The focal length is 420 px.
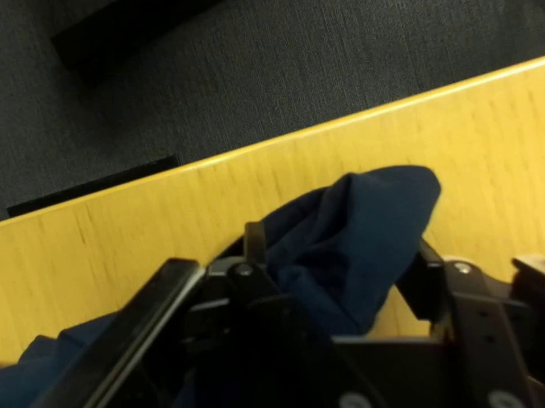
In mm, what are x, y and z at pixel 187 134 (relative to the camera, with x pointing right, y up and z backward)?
(-198, 164, -964)

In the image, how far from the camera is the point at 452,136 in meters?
0.180

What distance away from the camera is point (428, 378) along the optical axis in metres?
0.085

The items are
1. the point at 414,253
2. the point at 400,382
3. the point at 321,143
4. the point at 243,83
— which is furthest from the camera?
the point at 243,83

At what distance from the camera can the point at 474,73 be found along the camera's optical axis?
36.23 inches

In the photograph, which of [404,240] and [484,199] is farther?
[484,199]

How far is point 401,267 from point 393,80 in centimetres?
87.5

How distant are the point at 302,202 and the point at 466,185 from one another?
2.83 inches

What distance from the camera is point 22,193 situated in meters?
1.001

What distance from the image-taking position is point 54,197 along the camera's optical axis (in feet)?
3.272

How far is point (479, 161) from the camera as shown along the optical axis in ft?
0.594

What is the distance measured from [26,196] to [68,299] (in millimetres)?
947

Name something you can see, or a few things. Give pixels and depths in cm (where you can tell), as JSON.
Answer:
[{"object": "rumpled navy-blue cloth", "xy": [388, 221]}, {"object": "yellow wooden table", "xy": [518, 148], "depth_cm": 18.0}]

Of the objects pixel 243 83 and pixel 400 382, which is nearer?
pixel 400 382

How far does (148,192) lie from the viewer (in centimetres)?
19.2

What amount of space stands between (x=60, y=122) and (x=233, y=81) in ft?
1.386

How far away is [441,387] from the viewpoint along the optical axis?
0.083 m

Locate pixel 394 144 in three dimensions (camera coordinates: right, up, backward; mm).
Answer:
(52, 26, -181)
